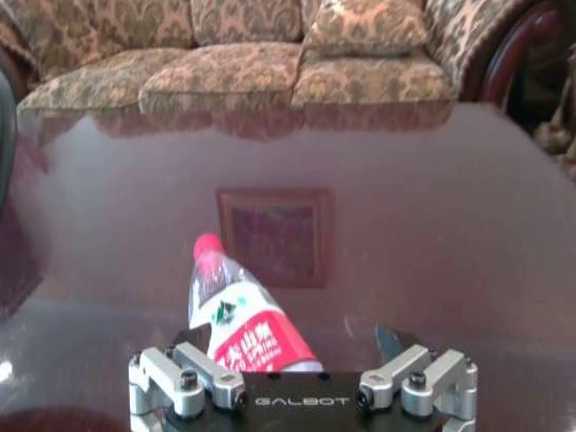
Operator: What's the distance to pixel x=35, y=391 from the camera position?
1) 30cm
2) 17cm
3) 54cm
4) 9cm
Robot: 1
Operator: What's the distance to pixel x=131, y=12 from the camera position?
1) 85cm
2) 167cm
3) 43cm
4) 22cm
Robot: 2
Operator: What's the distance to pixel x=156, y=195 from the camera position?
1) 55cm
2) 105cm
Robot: 1
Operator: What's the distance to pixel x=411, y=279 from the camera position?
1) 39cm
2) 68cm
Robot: 1
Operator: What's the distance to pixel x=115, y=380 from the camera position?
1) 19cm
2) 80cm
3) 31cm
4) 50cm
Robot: 3
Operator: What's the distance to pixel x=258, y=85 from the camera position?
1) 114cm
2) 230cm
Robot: 1
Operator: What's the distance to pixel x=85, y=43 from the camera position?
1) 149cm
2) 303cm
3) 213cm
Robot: 1
